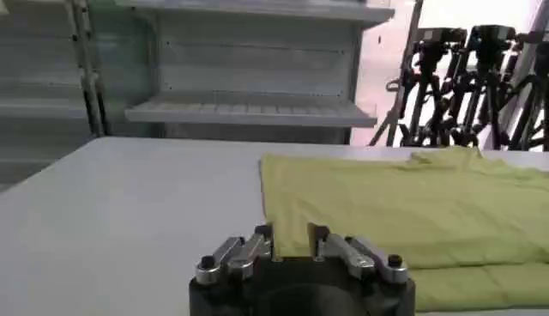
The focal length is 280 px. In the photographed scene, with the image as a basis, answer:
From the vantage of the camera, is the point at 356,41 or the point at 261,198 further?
the point at 356,41

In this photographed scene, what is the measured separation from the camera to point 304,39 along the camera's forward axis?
1.235 meters

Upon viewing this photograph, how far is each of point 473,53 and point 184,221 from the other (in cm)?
141.6

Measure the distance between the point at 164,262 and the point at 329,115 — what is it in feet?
2.858

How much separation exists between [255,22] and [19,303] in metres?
1.209

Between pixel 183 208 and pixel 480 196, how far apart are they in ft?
1.308

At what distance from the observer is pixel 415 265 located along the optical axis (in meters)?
0.259

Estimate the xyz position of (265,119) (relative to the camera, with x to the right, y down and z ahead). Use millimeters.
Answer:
(-27, -137, 1003)

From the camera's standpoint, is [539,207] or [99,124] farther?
[99,124]

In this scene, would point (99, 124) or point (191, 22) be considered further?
point (191, 22)

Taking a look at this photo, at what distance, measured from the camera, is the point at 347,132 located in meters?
1.364

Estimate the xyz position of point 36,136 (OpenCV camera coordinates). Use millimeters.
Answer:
(-1080, -102, 1280)

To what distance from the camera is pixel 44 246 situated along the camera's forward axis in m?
0.263

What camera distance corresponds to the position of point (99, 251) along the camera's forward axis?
0.857 ft

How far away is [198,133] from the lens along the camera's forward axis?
1317 mm

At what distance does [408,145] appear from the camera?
1182 millimetres

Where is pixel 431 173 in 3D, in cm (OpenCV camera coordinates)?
(25.7, 2.3, 45.5)

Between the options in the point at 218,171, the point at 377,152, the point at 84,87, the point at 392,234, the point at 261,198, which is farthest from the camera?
the point at 84,87

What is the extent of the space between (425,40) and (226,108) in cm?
81.4

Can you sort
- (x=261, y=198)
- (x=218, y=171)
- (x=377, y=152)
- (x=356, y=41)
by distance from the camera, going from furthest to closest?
(x=356, y=41), (x=377, y=152), (x=218, y=171), (x=261, y=198)

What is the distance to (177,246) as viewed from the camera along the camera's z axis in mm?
274

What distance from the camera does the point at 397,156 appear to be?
20.43 inches

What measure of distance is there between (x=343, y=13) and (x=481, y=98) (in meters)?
0.905
